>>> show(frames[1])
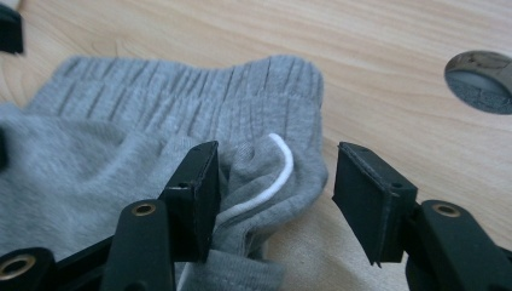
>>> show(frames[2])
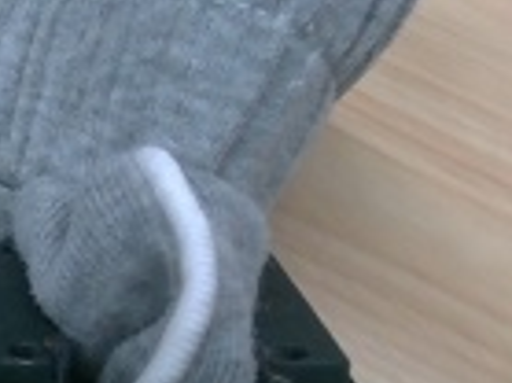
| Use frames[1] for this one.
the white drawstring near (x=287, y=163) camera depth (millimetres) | 79 |
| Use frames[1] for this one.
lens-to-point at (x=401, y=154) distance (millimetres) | 143 |
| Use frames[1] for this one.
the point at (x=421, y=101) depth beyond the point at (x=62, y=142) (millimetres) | 60 |
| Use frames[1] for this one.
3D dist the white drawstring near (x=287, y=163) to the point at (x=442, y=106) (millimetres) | 129 |
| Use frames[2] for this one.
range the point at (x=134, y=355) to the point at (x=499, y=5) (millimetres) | 104 |
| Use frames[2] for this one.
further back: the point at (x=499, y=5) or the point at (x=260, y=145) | point at (x=499, y=5) |
